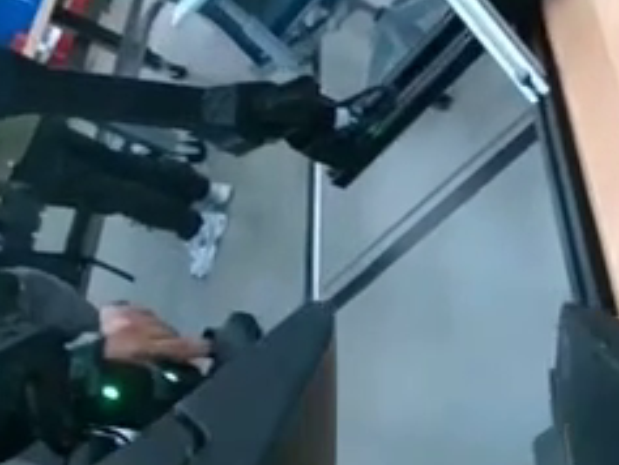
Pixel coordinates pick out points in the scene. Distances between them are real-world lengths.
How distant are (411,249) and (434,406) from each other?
52.0 cm

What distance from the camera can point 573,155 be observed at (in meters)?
0.593

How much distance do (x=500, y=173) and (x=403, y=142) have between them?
0.589 metres

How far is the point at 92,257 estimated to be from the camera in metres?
4.141

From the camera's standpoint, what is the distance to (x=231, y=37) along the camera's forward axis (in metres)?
2.475

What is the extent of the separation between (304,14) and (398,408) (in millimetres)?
1146

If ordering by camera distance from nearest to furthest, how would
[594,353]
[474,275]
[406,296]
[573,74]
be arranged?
[594,353]
[573,74]
[474,275]
[406,296]

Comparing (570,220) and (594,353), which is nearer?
(594,353)

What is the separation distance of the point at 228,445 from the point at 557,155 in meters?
0.572

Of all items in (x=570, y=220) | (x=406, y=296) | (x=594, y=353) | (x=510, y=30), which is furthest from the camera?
(x=406, y=296)

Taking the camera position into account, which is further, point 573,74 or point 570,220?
point 573,74

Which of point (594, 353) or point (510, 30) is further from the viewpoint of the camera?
point (510, 30)

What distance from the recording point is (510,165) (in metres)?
2.106

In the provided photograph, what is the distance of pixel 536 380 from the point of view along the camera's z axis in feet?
5.706

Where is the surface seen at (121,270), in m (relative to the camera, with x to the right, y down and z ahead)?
(-0.922, 0.183, 4.326)

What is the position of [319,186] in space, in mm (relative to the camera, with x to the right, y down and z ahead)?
(46, -171, 3126)

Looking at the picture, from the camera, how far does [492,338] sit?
1913 millimetres

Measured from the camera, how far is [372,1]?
2808mm

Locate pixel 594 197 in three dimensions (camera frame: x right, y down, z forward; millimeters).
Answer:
(192, -24, 557)

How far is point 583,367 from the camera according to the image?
0.097 metres

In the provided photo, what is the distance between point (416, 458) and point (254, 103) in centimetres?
138.4

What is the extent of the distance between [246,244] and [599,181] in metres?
3.049

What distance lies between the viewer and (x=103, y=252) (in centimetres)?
427.8
